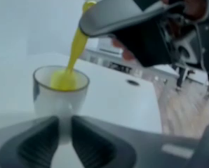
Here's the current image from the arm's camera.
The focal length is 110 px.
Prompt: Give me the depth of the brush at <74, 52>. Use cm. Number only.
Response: 10.8

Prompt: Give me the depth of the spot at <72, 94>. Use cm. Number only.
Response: 11.0

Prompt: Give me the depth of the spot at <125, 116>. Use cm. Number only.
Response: 24.8

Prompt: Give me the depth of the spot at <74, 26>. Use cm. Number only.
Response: 99.2

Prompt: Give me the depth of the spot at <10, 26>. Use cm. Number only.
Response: 28.2

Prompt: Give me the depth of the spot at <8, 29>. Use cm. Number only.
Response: 27.7

